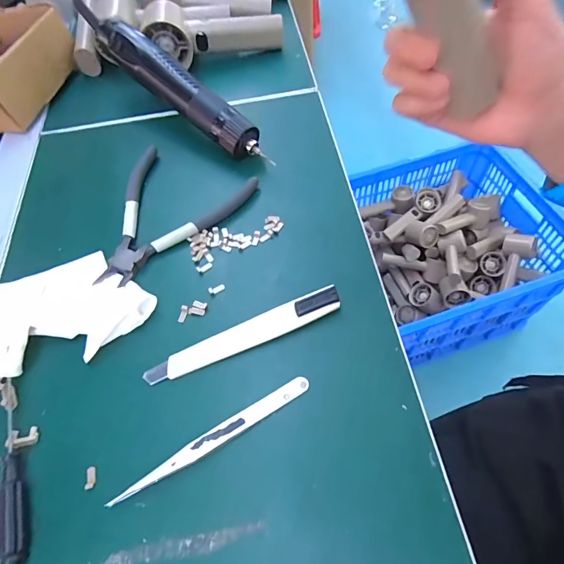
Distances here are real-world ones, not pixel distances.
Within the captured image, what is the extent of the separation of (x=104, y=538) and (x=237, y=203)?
249mm

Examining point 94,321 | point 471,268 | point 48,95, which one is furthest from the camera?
point 471,268

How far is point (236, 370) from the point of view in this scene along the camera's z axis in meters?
0.255

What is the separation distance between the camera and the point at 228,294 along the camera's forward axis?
0.286 meters

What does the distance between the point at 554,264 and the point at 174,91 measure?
87.8 cm

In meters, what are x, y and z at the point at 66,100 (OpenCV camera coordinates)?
(-0.246, -0.207, 0.432)

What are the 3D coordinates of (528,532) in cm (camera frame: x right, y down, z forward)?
(17.9, 18.2, 27.5)

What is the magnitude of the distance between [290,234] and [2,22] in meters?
0.433

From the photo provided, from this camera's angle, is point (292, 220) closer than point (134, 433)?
No

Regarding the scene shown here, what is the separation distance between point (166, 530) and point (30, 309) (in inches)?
7.02

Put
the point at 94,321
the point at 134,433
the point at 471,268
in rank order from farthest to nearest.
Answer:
the point at 471,268 > the point at 94,321 > the point at 134,433

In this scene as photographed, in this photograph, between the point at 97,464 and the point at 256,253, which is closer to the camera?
the point at 97,464

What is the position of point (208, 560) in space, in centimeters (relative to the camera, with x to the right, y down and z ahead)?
(-3.9, 15.0, 20.4)

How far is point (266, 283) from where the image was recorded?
0.288 m

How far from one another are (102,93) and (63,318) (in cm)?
29.5

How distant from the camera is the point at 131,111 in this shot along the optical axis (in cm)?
40.8

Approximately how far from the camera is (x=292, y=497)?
22.2cm

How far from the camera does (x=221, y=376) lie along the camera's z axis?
0.254 meters

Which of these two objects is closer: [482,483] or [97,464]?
[97,464]

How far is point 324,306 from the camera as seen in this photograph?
265 millimetres

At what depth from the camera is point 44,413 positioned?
0.247 m

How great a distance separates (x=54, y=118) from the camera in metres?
0.415

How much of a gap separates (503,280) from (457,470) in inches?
26.93
